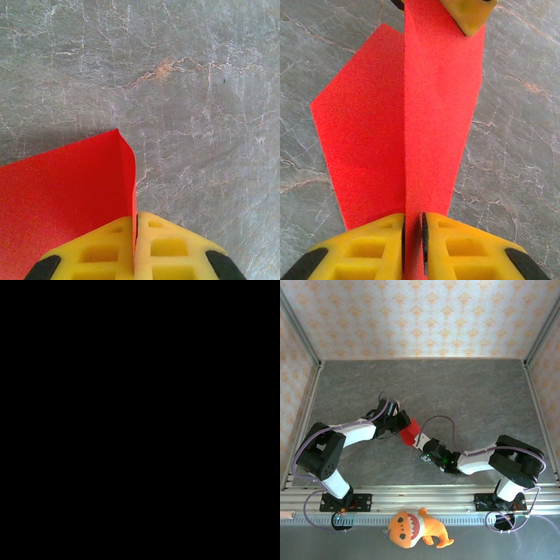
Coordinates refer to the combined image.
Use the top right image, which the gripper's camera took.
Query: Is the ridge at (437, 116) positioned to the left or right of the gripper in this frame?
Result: Right.
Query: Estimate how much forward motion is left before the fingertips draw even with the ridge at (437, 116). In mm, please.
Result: Around 55 mm.
